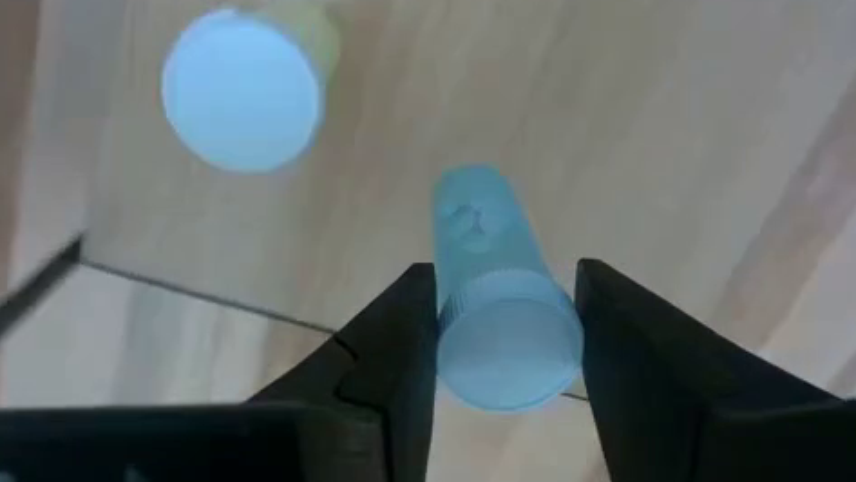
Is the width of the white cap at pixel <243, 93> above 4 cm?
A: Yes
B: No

B

